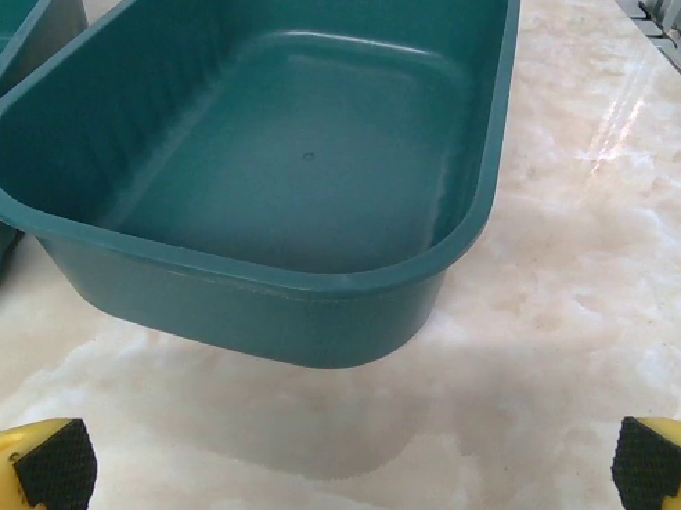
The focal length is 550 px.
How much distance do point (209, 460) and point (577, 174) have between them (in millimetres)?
212

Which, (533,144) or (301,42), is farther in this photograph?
(301,42)

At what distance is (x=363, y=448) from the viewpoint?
0.175 m

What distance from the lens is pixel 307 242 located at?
0.228 meters

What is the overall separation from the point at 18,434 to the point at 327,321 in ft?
0.278

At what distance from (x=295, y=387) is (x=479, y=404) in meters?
0.063

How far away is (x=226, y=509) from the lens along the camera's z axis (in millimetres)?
162

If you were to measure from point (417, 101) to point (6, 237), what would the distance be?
0.675 feet

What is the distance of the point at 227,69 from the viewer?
0.308 m

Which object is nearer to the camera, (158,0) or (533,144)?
(158,0)

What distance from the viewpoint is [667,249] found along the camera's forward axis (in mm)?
234

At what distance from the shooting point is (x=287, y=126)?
0.918 feet

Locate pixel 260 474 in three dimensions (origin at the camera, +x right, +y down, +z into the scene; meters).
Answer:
(-0.024, 0.067, 0.169)

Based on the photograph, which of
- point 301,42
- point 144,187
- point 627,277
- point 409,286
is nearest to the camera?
point 409,286

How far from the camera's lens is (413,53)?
32.0cm

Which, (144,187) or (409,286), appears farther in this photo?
(144,187)

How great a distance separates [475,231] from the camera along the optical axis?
146 millimetres

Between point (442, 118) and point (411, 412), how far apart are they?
0.165 metres

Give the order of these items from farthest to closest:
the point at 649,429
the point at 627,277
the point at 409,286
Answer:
the point at 627,277 > the point at 409,286 > the point at 649,429

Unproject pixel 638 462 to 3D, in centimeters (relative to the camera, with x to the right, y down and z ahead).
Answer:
(4.8, 3.4, 8.7)

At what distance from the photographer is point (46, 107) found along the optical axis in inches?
7.62

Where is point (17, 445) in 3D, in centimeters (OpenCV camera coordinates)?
(-4.7, 2.8, 8.0)

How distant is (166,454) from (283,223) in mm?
103
